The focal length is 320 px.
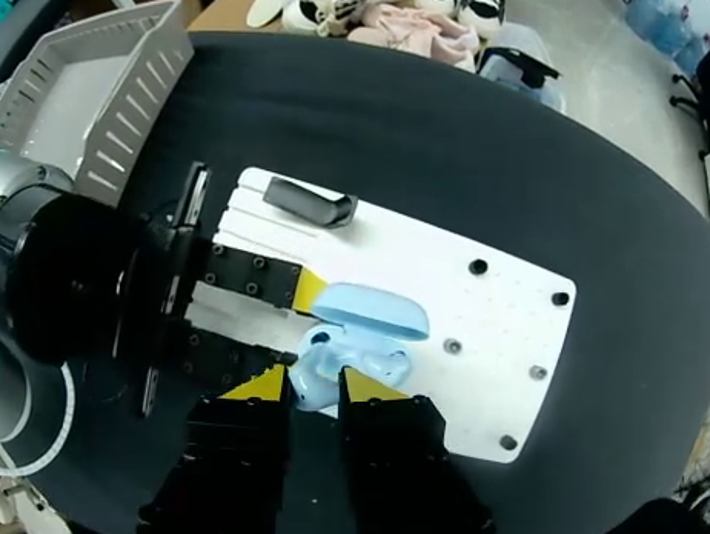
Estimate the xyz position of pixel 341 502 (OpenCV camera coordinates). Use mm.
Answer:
(-4, 200, 222)

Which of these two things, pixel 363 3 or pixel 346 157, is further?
pixel 363 3

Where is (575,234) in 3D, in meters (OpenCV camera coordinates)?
(0.202, -0.025, 0.245)

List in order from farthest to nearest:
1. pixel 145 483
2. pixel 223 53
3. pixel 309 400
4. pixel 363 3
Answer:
pixel 363 3, pixel 223 53, pixel 145 483, pixel 309 400

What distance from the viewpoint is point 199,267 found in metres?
0.138

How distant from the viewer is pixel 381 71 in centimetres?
27.0

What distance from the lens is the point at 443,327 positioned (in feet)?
0.754

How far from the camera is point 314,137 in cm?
26.1

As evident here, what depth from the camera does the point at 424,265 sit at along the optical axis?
0.236 metres

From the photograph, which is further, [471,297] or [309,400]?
[471,297]

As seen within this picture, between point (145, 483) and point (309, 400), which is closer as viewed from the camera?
point (309, 400)

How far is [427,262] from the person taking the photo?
236 mm

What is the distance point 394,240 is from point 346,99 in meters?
0.139

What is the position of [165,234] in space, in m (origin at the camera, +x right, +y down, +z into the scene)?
(-0.086, -0.014, 0.130)

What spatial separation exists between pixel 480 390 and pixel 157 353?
0.712 feet

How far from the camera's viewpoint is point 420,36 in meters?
0.450

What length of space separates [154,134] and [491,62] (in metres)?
1.060

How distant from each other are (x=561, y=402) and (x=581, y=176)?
20.8cm

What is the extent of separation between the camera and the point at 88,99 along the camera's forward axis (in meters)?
0.283

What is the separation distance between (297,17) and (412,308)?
0.652 meters

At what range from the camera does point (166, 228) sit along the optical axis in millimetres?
130

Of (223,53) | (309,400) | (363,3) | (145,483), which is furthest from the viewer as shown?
(363,3)

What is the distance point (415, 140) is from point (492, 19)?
1.790 feet
